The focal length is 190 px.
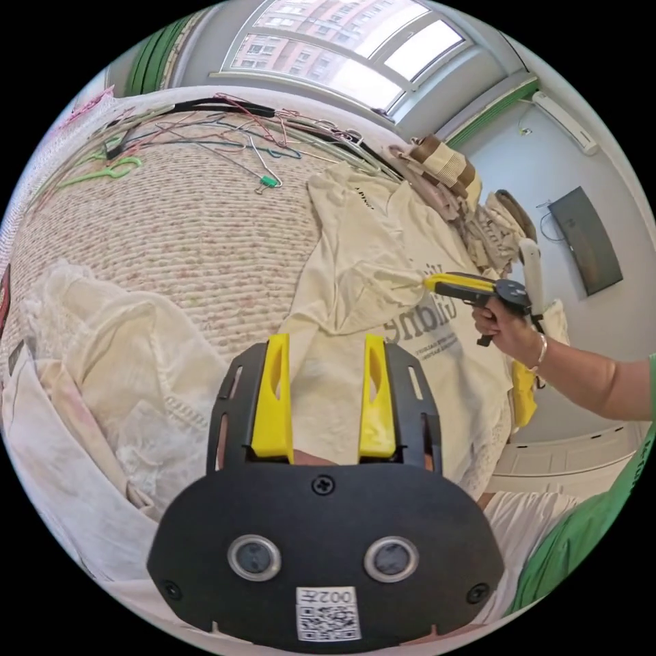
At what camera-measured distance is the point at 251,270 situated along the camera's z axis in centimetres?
22.4

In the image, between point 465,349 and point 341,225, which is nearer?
point 341,225

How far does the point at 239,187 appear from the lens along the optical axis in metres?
0.244

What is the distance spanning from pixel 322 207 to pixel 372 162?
1.120ft

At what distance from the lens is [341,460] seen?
19.4 centimetres

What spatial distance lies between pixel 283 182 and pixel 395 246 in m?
0.257

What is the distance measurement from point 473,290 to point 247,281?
32.0cm

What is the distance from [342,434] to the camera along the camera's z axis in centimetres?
20.6

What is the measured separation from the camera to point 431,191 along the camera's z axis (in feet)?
1.769

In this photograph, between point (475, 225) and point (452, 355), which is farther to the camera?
point (475, 225)

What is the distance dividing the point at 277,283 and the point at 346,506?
0.236 m

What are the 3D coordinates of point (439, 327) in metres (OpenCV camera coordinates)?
(0.223, -0.014, 0.361)

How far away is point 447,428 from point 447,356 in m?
0.141

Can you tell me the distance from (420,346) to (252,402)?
30.9cm

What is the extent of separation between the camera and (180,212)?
0.617 feet

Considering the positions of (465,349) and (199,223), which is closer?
(199,223)

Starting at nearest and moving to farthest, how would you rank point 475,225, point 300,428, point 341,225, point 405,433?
1. point 405,433
2. point 300,428
3. point 341,225
4. point 475,225

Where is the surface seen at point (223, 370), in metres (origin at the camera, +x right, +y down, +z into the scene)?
(-0.106, 0.035, 0.169)

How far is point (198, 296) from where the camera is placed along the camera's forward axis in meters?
0.185

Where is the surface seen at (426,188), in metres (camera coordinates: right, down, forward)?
(0.352, -0.539, 0.540)

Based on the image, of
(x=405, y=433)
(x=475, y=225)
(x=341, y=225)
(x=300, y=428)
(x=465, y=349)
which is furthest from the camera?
(x=475, y=225)

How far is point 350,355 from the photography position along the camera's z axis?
0.244 metres

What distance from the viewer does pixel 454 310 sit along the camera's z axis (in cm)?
42.2
